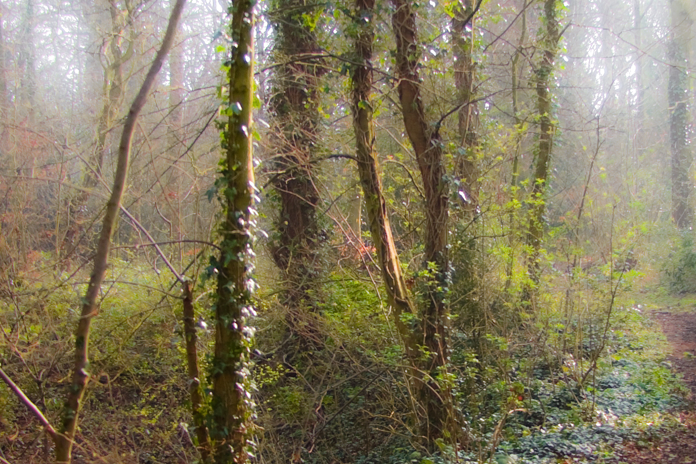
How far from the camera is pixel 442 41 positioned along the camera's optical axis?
450 inches

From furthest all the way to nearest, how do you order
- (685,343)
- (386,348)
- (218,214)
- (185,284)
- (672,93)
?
(672,93), (685,343), (386,348), (218,214), (185,284)

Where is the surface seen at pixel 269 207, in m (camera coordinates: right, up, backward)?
(-1.15, 0.34, -13.51)

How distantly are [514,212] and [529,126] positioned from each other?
163 centimetres

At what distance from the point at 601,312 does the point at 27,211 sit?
9342mm

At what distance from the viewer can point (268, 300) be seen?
11602 mm

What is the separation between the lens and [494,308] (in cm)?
1328

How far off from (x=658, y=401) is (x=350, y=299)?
18.0ft

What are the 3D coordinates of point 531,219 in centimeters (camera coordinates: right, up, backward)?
(306, 20, -1428)

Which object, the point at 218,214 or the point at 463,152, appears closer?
the point at 218,214

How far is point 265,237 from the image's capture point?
1109 cm

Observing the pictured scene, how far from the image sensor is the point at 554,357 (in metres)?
14.0

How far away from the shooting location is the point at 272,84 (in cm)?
1247

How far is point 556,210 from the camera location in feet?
68.7

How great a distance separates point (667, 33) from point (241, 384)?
33.6 metres

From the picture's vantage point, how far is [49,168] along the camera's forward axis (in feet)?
50.0

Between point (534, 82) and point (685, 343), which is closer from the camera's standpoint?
point (534, 82)

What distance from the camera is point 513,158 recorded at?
14736 millimetres

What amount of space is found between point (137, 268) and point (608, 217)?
888cm

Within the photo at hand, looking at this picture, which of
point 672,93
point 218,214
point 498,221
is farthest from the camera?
point 672,93

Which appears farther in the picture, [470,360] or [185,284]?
[470,360]

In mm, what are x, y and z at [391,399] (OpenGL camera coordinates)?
(577, -2191, -11135)

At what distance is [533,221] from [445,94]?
3036mm
